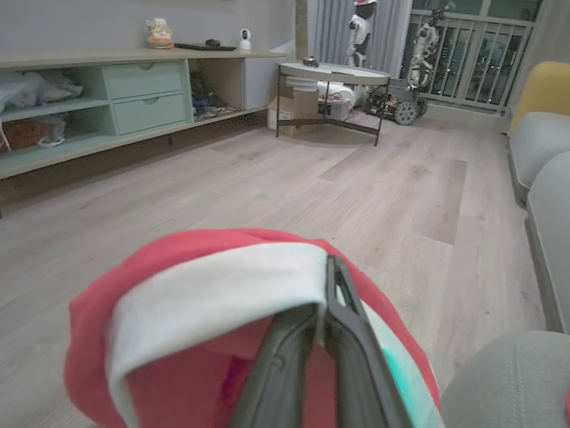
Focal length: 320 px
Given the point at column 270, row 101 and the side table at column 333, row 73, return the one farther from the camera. point at column 270, row 101
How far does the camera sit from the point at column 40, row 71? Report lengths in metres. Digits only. 1.324
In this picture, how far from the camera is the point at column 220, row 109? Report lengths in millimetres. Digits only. 2198
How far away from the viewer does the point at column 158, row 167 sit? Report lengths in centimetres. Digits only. 178.7
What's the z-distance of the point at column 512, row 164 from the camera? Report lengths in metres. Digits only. 2.022
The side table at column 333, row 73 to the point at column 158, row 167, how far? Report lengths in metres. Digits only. 1.207
